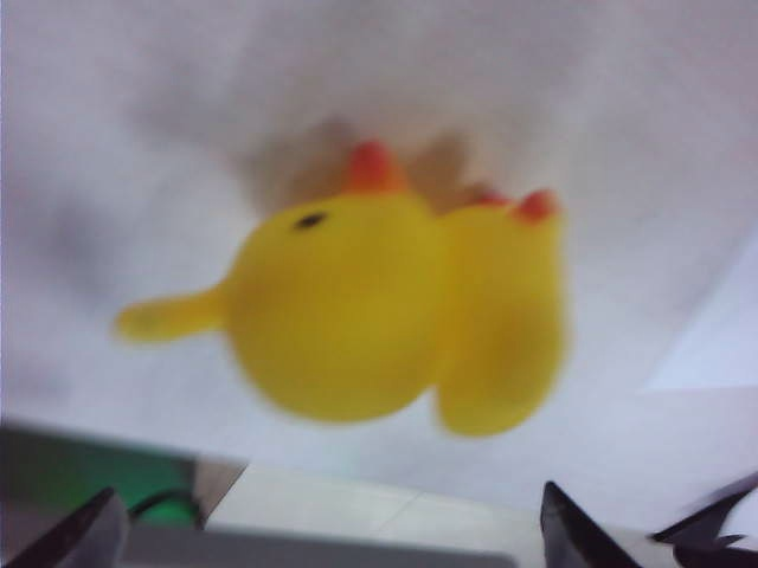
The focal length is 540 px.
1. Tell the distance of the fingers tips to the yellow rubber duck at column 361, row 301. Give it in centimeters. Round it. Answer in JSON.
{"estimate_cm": 4}
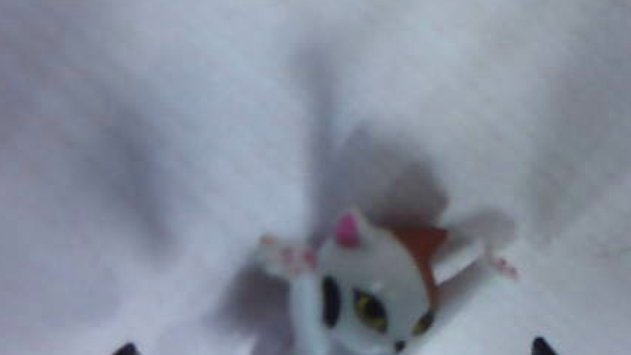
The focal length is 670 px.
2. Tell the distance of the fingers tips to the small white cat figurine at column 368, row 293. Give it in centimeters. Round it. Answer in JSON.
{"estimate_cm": 1}
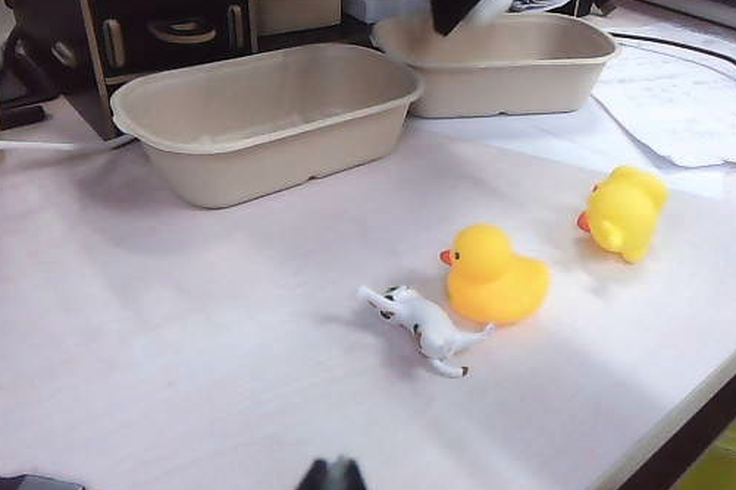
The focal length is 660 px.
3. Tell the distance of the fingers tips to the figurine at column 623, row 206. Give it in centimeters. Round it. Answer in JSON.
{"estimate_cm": 28}
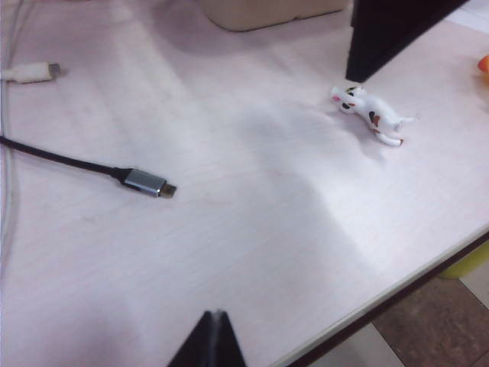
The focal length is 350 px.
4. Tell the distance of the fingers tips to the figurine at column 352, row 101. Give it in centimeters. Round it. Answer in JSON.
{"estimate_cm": 19}
